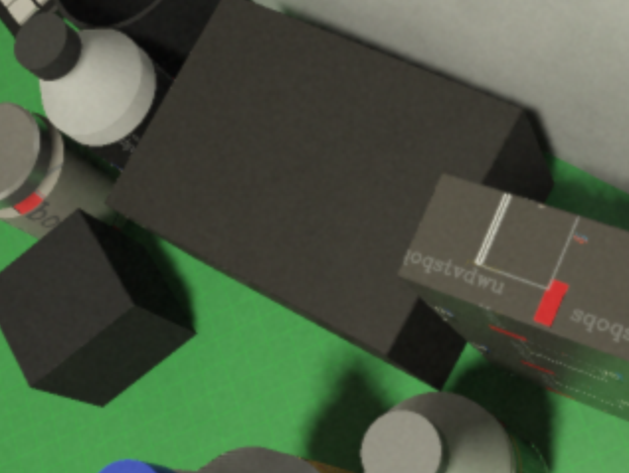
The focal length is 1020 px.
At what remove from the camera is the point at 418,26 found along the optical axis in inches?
19.38

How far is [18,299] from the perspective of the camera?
558mm

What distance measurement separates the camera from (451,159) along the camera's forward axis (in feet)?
1.517

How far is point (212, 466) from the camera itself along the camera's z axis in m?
0.381

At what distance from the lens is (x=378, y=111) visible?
1.586 ft

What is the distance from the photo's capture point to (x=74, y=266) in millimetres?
552

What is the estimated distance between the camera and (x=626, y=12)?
13.51 inches
